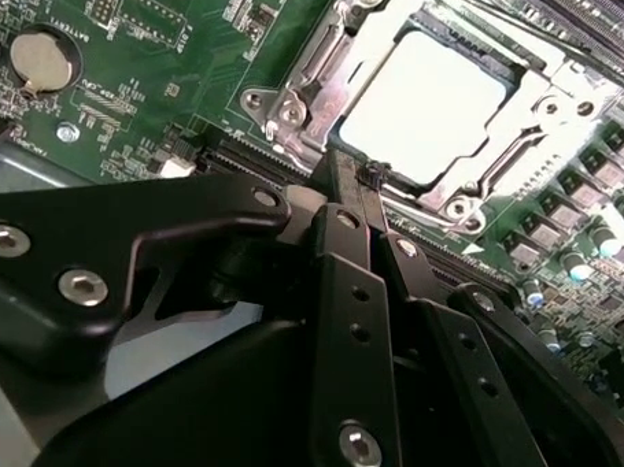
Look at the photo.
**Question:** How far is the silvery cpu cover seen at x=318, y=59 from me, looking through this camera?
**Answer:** around 6.5 in

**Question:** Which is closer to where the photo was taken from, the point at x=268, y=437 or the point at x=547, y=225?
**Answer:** the point at x=268, y=437

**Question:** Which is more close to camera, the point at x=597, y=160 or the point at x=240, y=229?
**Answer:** the point at x=240, y=229

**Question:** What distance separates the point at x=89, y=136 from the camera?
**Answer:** around 7.6 in

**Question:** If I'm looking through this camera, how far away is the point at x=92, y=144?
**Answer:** around 7.7 in

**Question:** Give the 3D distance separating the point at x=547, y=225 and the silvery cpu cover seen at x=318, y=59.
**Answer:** around 4.1 in

